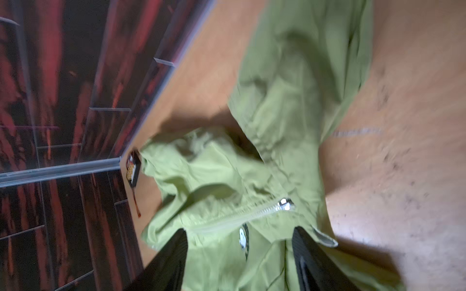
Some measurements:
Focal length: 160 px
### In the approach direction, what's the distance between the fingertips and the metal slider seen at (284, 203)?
82 mm

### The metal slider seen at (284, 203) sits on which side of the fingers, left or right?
Right

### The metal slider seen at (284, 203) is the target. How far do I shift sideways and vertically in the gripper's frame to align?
Right 59 mm, down 60 mm

